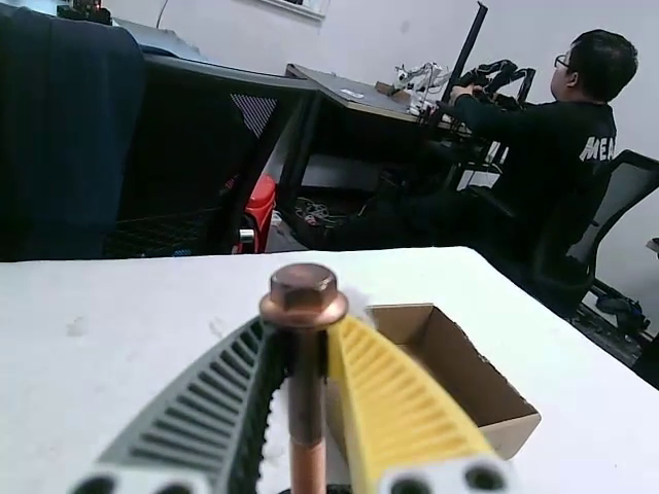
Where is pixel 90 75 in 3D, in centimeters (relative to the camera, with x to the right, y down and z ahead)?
(-23.5, -16.8, 45.4)

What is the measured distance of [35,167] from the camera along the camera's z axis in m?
0.450

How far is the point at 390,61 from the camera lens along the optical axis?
266.7 cm

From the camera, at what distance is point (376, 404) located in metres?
0.094

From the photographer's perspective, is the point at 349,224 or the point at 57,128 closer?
the point at 57,128

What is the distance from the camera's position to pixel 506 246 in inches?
64.30

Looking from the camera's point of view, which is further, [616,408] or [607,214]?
[607,214]

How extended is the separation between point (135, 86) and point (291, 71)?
2006 mm

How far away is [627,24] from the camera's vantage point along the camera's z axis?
2173 millimetres

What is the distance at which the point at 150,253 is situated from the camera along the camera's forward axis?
2.497 ft

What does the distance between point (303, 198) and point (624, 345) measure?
1.606 m

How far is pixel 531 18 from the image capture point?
2.574 m

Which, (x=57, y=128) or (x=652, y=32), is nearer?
(x=57, y=128)

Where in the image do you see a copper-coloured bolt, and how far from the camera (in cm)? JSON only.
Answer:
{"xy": [307, 402], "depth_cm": 12.4}

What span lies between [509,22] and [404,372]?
3.078 metres

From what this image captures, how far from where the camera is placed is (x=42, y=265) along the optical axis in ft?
1.469

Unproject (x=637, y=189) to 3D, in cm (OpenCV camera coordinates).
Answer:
(104.7, -19.8, 159.1)

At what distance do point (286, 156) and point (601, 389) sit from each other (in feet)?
5.973
